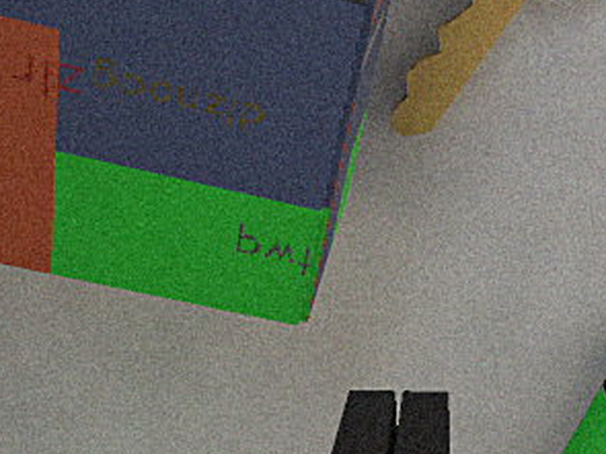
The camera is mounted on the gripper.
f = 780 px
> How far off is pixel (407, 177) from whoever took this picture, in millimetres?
~127 millimetres
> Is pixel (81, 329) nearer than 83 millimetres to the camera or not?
no
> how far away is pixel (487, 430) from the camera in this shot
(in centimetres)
~15.2 centimetres
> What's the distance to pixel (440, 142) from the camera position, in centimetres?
~12.2 centimetres
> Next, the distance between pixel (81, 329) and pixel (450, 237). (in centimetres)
~7.0 centimetres
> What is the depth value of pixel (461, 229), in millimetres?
~130 millimetres
